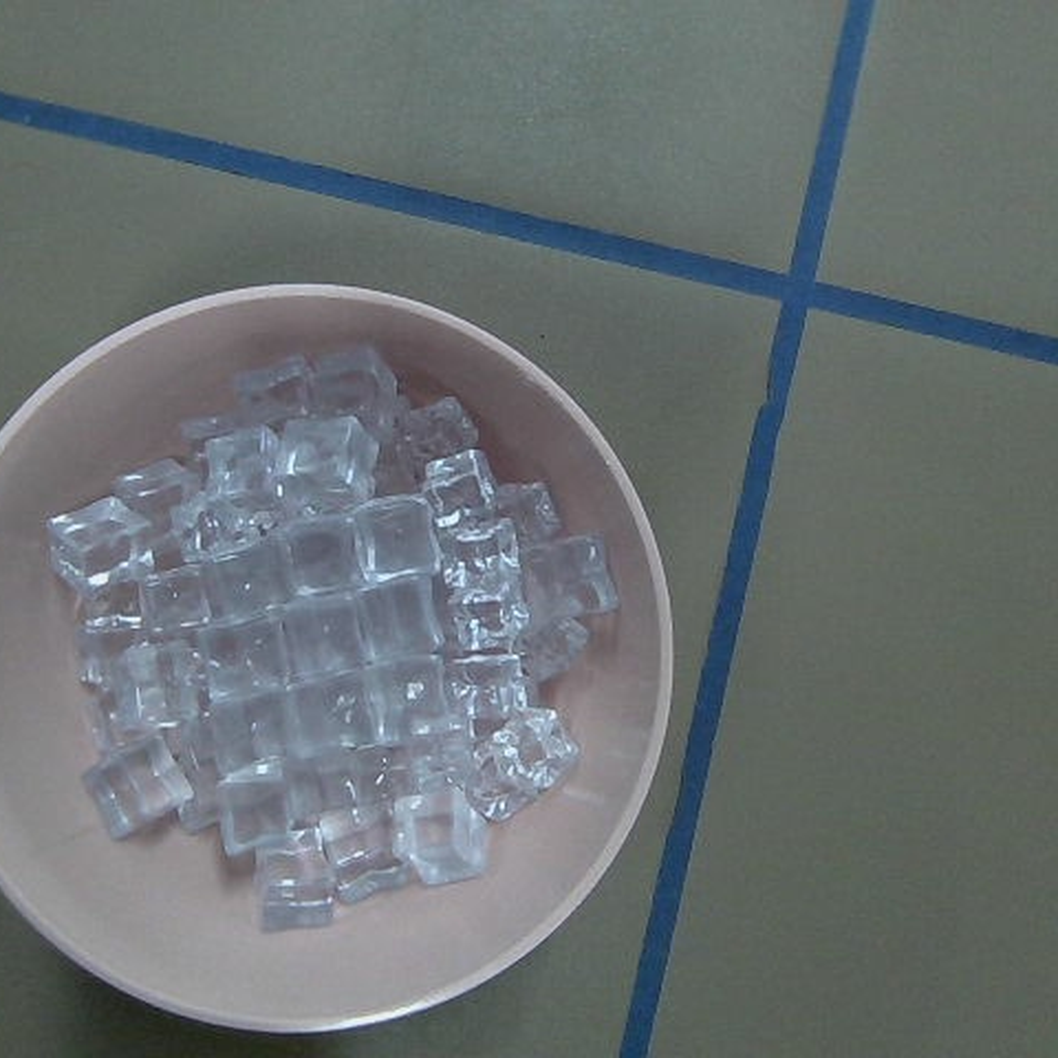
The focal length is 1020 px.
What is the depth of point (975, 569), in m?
0.381
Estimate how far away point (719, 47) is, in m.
0.381
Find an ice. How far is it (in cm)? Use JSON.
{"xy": [137, 783], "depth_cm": 32.3}
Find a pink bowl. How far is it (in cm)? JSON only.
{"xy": [150, 913], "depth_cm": 30.4}
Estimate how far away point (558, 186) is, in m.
0.377
